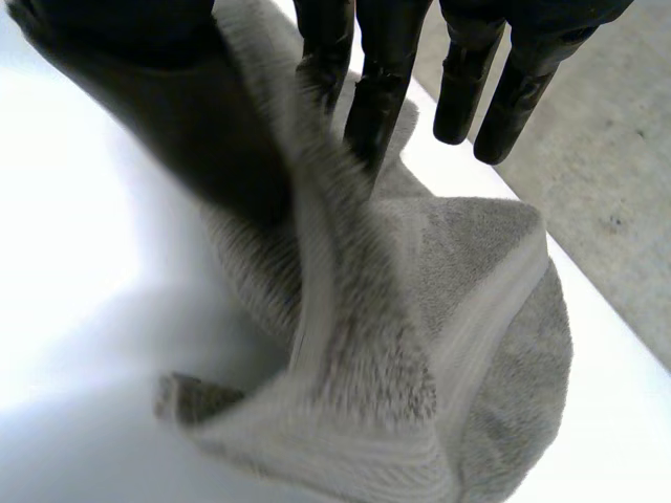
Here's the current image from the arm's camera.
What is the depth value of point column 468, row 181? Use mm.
About 545 mm from the camera.
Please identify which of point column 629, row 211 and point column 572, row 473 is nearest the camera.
Point column 572, row 473 is in front.
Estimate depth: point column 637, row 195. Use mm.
Approximately 541 mm.
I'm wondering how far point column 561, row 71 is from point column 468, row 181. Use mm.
Around 231 mm.
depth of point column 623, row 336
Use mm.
That's 519 mm.
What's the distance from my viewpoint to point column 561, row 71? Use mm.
About 591 mm.
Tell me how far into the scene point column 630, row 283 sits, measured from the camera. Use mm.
Around 554 mm.
